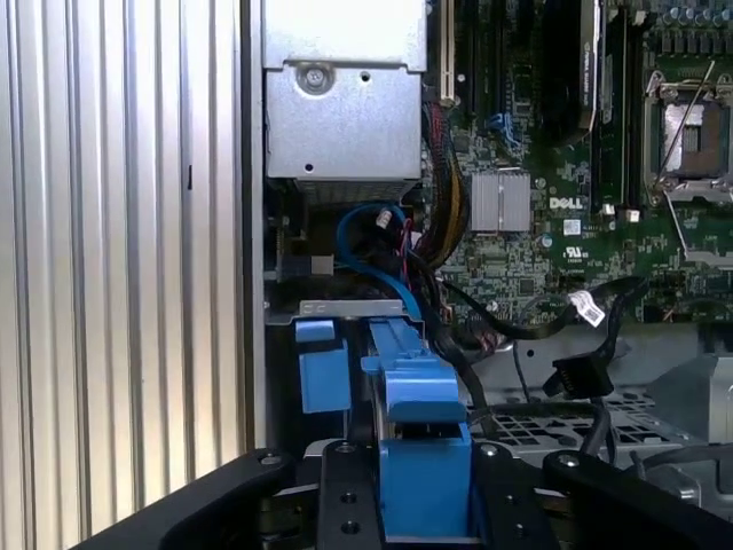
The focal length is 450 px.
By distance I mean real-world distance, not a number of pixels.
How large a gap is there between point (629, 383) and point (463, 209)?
0.225m

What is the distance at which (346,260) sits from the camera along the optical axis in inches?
10.11

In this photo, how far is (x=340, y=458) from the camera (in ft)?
0.356

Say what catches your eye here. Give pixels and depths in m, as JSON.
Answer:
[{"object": "tilted disk", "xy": [415, 383], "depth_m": 0.114}]

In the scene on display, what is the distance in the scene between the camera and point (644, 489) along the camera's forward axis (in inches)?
3.81

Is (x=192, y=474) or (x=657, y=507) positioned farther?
(x=192, y=474)

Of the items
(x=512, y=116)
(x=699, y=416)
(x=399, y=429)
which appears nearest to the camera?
(x=399, y=429)

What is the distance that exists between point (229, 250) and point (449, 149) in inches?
7.22

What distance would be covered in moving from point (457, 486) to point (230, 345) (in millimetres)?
272

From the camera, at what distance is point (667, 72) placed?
0.339 meters

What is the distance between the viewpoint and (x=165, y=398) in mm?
343

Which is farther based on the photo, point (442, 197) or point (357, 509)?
point (442, 197)

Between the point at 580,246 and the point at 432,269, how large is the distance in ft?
0.498

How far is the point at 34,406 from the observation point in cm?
33.4

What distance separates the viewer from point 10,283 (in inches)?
12.93

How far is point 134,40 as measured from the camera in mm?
329

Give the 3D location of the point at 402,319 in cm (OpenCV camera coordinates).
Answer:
(1.5, 1.7, 20.0)

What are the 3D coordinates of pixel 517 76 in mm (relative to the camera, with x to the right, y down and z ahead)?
(110, -150, 329)
